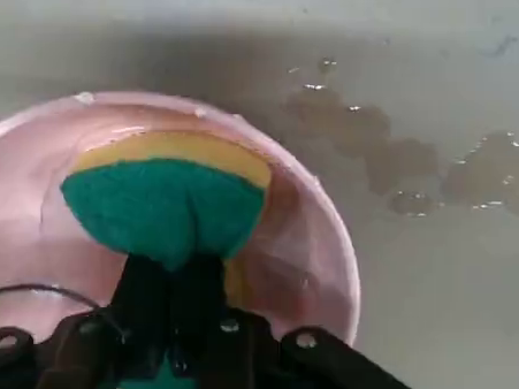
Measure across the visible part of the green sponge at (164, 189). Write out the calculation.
True size ≈ 4.0 cm
Opposite edges: (141, 254), (185, 133)
Apparent size = sqrt((185 - 141)^2 + (254 - 133)^2) = 129 px
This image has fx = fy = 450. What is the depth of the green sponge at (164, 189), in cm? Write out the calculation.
Depth = focal length * true size / apparent size = 450 * 4.0 / 129 = 14.0 cm
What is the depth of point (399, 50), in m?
0.16
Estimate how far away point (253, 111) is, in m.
0.17
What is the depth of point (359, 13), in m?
0.16
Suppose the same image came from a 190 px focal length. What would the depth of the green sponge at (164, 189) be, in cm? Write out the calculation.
Depth = focal length * true size / apparent size = 190 * 4.0 / 129 = 5.9 cm
